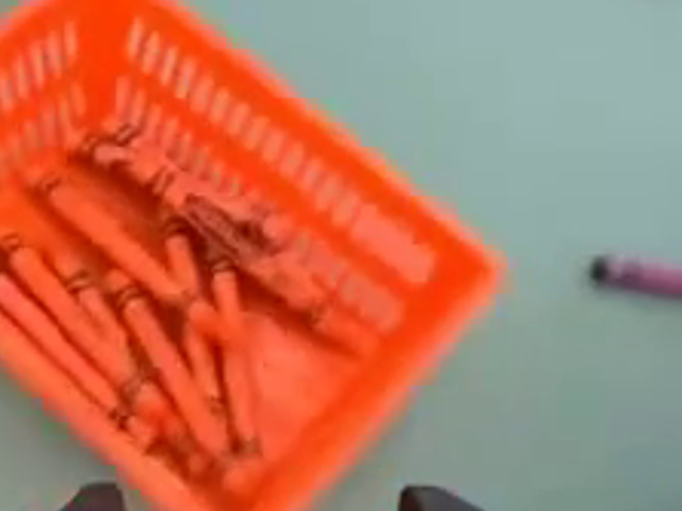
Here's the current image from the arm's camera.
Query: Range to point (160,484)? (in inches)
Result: Point (160,484) sits about 9.1 inches away.
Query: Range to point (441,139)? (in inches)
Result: Point (441,139) sits about 14.8 inches away.
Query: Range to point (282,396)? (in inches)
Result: Point (282,396) sits about 11.9 inches away.
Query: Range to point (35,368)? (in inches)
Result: Point (35,368) sits about 9.4 inches away.
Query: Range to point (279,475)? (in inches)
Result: Point (279,475) sits about 11.1 inches away.
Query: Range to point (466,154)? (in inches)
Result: Point (466,154) sits about 14.8 inches away.
